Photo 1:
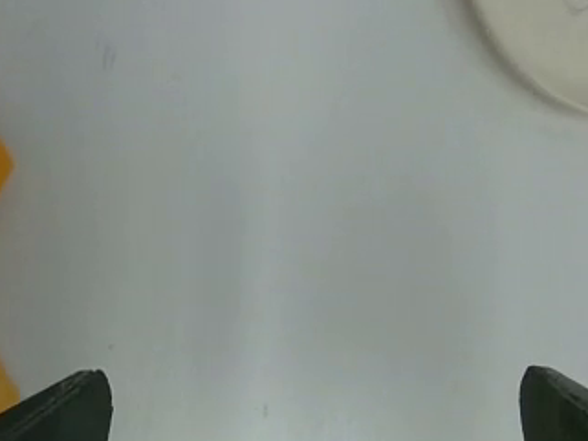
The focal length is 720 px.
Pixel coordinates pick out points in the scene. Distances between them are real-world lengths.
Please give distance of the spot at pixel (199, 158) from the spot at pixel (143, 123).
The distance is about 1.3in.
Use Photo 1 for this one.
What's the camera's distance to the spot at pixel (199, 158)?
Somewhere near 14.7in.
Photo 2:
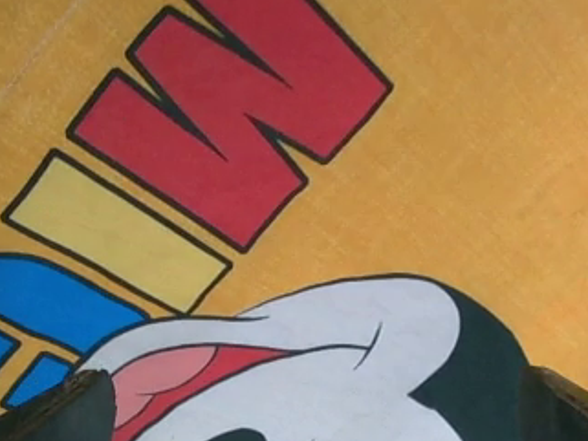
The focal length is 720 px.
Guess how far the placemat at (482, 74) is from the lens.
I'd estimate 9.7in.
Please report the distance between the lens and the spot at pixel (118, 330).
9.7in or so.
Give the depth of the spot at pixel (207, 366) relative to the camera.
It's 10.6in away.
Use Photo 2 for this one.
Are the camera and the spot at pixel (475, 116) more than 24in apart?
no
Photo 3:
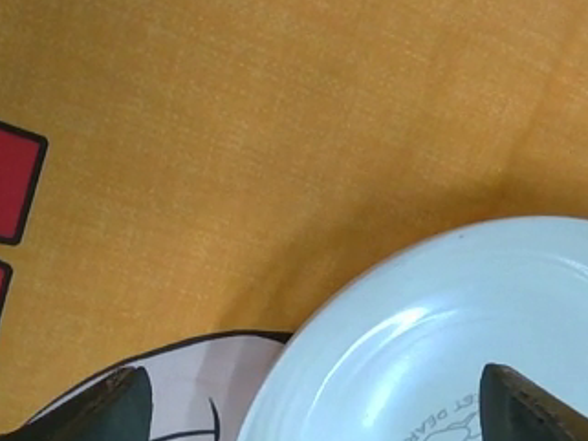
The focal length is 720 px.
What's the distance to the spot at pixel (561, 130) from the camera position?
Roughly 9.8in from the viewpoint.
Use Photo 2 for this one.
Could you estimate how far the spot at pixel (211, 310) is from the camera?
About 10.1in from the camera.
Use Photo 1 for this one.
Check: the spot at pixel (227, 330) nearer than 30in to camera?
yes
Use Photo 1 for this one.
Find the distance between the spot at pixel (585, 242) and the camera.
That's 17.8in.
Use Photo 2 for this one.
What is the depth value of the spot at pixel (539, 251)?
Depth: 11.8in.
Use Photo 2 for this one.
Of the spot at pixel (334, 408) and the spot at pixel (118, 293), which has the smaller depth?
The spot at pixel (118, 293) is closer to the camera.
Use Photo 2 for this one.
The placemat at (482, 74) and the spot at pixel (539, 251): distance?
Looks like 3.6in.
